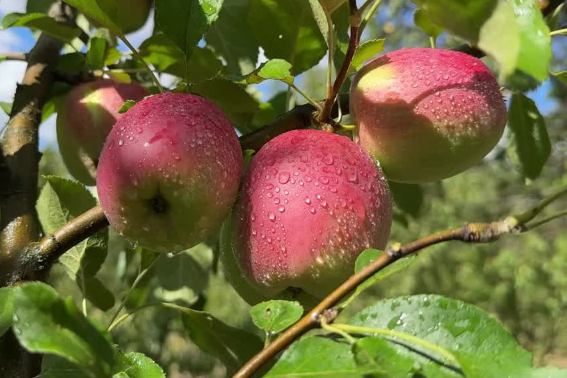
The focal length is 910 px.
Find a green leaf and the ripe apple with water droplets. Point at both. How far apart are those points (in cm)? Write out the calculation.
Green leaf: at (482, 13), depth ≈ 30.0 cm
Ripe apple with water droplets: at (305, 217), depth ≈ 40.6 cm
Difference across the image ≈ 8.9 cm
Depth difference = 40.6 − 30.0 = 10.6 cm
Distance = √(difference across the image² + depth difference²) = √(8.9² + 10.6²) = 13.8 cm
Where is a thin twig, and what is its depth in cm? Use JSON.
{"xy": [348, 51], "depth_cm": 41.4}
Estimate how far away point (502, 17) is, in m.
0.29
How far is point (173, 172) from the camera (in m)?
0.40
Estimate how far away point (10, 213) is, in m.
0.51
